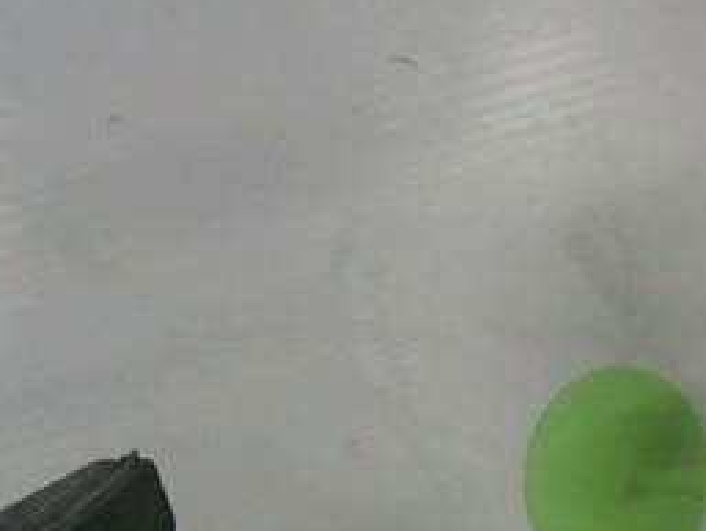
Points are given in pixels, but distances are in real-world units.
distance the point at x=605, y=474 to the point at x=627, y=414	2.2 cm
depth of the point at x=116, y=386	33.2 cm
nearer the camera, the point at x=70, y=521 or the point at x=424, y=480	the point at x=70, y=521
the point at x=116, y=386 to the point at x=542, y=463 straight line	13.8 cm
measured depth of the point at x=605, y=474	38.8 cm
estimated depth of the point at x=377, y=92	37.1 cm
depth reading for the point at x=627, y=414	39.5 cm
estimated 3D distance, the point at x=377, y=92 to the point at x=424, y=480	12.0 cm
